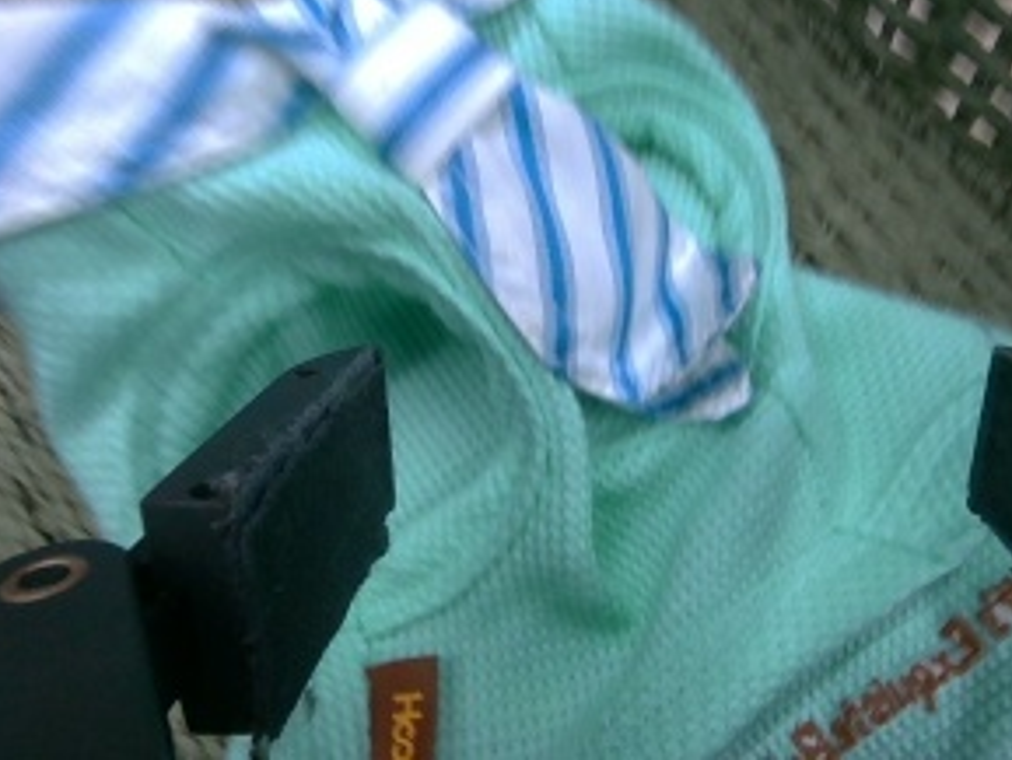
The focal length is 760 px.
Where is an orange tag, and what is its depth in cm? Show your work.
Position in the image: (407, 681)
Endpoints: (372, 707), (435, 707)
Span in the image = 435 − 372 = 63 px
Physical span ≈ 1.1 cm
Depth = focal length × physical span ÷ span in the image = 760 × 1.1 ÷ 63 = 13.3 cm
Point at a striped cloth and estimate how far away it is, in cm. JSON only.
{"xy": [61, 103], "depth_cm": 9.8}
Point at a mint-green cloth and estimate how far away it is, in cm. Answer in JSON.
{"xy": [663, 583], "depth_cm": 13.4}
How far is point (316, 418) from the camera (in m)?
0.078
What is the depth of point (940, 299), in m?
0.159
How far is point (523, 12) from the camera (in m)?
0.139
